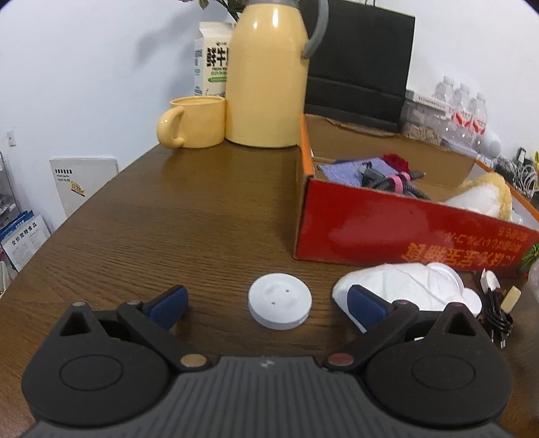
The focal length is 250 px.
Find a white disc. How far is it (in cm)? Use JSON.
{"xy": [280, 301], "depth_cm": 15.2}
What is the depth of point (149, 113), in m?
0.63
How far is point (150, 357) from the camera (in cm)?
5.5
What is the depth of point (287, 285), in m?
0.16
